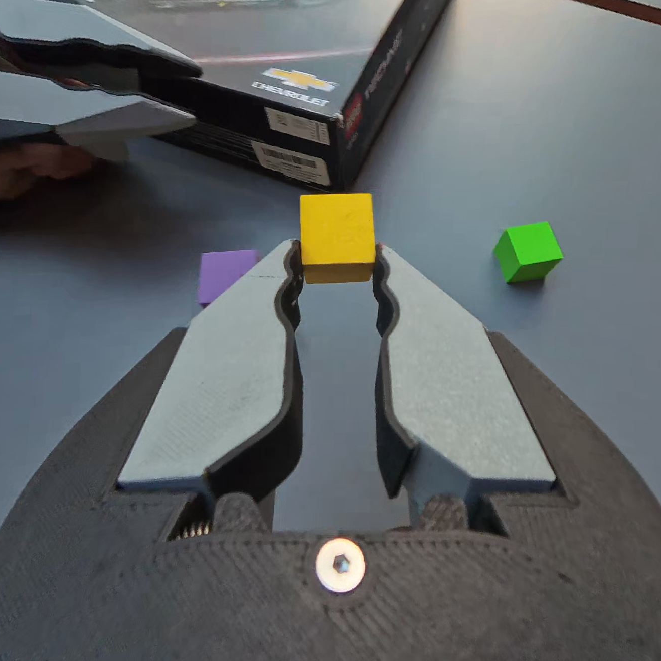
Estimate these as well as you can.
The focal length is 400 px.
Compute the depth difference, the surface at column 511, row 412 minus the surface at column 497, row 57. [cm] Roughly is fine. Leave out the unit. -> -22
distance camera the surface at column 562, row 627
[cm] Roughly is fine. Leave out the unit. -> 5
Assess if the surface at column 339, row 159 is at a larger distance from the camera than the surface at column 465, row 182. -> No
